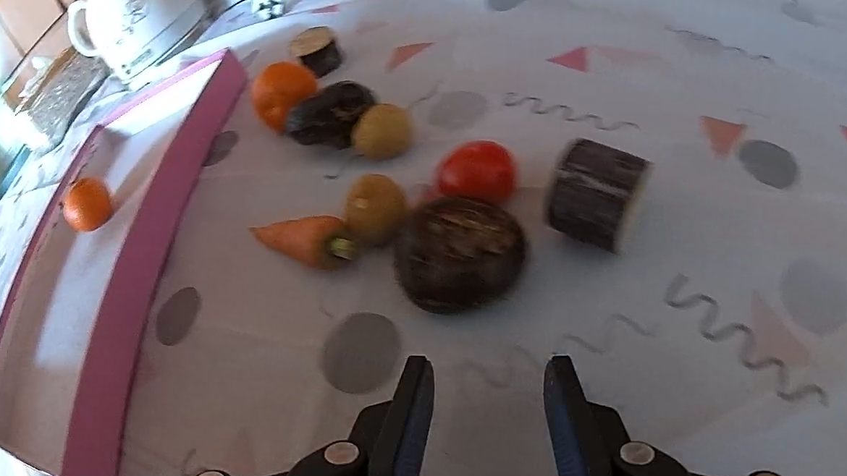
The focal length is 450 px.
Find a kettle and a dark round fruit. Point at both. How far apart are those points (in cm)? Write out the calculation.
Kettle: pixel (145, 8), depth ≈ 33.5 cm
Dark round fruit: pixel (459, 252), depth ≈ 14.3 cm
Offset in the image plane ≈ 46.7 cm
Depth offset = 33.5 − 14.3 = 19.2 cm
Straight-line distance = √(offset in the image plane² + depth offset²) = √(46.7² + 19.2²) = 50.5 cm
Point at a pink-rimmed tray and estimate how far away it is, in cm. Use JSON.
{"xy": [141, 155], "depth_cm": 27.0}
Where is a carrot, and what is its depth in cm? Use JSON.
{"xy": [322, 243], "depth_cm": 15.9}
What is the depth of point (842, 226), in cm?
14.1
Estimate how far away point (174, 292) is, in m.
0.180
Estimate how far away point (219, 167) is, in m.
0.229
